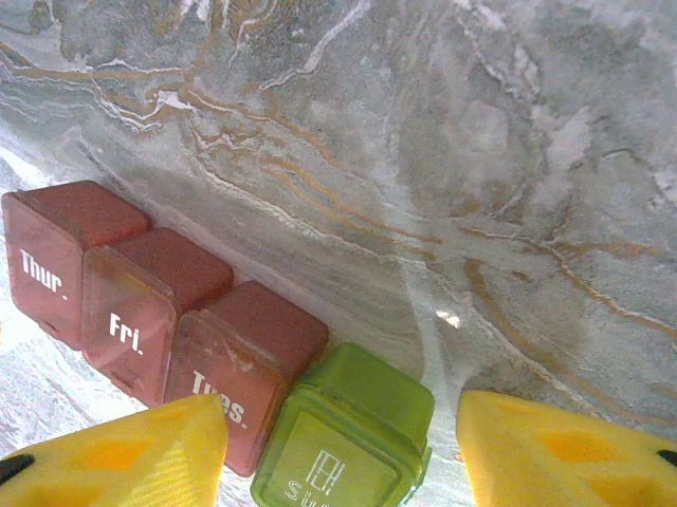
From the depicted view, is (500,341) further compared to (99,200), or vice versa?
(99,200)

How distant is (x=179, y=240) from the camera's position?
107mm

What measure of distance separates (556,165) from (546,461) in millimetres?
47

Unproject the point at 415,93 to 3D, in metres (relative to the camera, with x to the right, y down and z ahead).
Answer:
(0.014, -0.029, 0.075)

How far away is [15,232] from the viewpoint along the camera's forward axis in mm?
102

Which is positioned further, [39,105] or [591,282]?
[39,105]

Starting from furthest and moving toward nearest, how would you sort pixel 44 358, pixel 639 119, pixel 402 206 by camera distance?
pixel 44 358 → pixel 402 206 → pixel 639 119

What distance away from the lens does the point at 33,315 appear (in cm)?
11.1

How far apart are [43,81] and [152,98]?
0.133ft

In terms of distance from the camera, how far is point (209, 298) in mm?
97

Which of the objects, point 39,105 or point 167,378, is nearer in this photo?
point 167,378

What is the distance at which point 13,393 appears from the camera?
0.635ft

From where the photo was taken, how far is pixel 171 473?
6.5 cm

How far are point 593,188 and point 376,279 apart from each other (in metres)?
0.045

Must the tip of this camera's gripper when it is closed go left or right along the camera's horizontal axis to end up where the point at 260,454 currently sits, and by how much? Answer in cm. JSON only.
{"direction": "left", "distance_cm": 1.9}

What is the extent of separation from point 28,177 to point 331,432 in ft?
0.416

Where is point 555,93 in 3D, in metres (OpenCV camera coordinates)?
(0.035, -0.026, 0.066)

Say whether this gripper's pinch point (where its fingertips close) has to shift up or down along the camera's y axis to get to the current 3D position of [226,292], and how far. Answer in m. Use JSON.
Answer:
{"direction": "up", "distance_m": 0.026}

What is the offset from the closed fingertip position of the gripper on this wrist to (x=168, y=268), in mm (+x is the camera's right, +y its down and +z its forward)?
(-41, -32, 2)

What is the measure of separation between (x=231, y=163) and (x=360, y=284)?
41 mm

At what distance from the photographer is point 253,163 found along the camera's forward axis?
9.4 cm

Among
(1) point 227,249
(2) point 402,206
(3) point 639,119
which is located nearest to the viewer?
(3) point 639,119

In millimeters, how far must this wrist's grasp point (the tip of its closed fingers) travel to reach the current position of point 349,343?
15

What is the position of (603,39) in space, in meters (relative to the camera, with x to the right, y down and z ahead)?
(0.039, -0.032, 0.061)

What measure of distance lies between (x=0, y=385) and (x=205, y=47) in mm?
202

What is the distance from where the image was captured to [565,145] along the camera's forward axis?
0.068 meters

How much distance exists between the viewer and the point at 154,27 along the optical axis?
0.093 m
